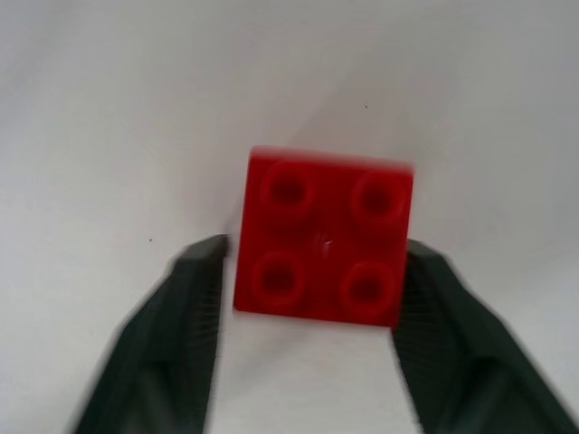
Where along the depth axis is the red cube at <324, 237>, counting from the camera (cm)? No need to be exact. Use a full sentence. In camera coordinates, the red cube at <324, 237> has a depth of 7 cm.
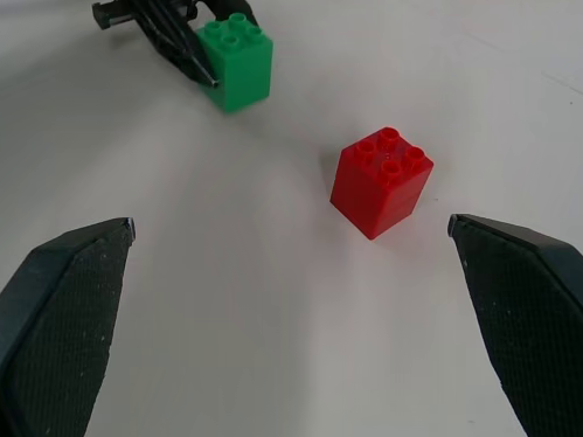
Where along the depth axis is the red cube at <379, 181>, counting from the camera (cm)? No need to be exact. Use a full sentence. In camera coordinates, the red cube at <379, 181> has a depth of 21 cm.
